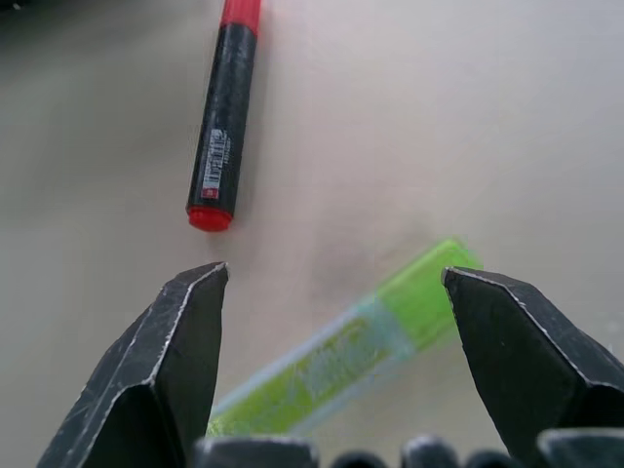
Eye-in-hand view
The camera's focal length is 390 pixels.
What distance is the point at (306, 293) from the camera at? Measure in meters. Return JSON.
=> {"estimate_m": 0.149}
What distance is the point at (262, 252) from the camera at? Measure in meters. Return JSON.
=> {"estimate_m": 0.156}
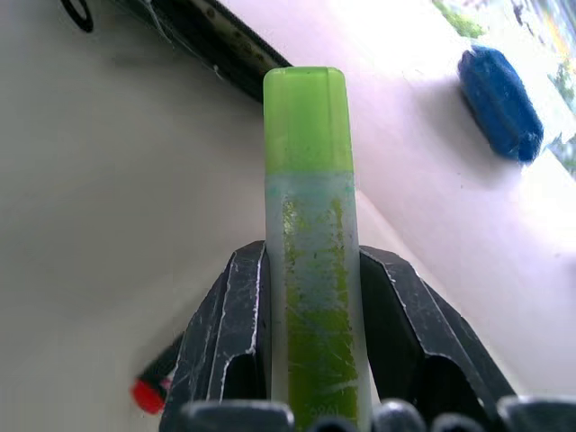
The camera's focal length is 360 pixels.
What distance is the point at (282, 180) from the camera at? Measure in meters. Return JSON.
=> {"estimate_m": 0.090}
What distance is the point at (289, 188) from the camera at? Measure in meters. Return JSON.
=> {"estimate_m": 0.089}
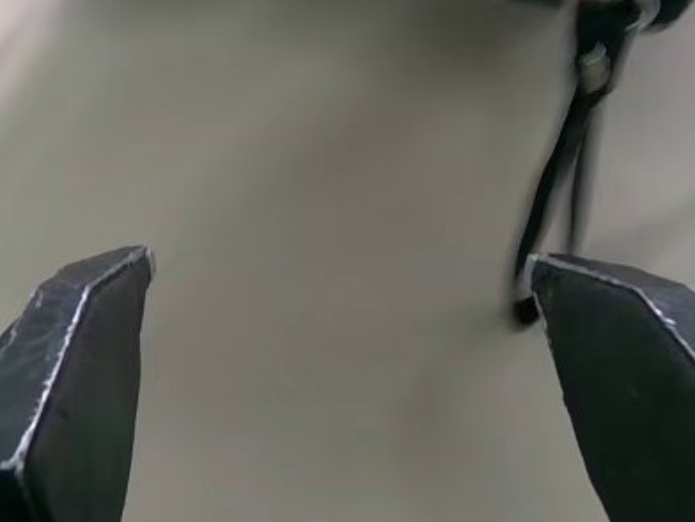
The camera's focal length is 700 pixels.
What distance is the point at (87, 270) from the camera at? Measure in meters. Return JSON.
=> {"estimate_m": 0.083}
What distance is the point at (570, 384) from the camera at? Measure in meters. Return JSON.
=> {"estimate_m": 0.091}
